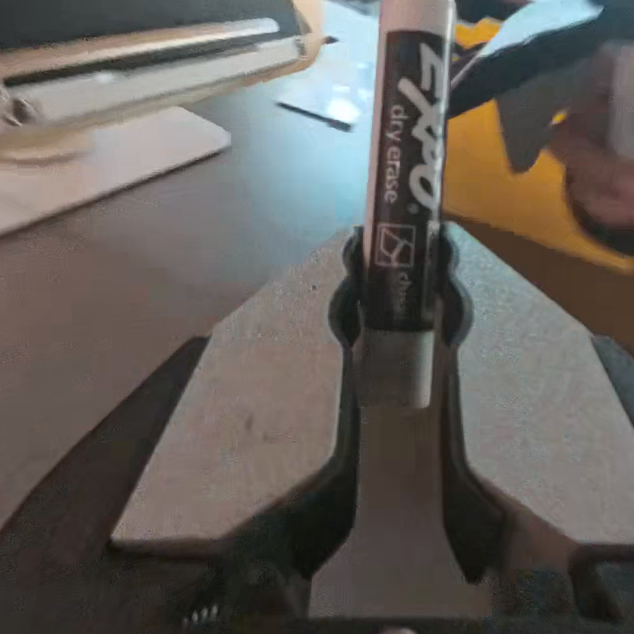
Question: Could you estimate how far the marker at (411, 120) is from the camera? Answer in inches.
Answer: 4.5 in

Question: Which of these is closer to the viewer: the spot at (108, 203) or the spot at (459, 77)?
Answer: The spot at (459, 77)

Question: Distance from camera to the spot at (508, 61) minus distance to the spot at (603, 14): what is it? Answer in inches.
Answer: -1.1 in

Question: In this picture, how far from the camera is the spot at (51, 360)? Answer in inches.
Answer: 10.2 in

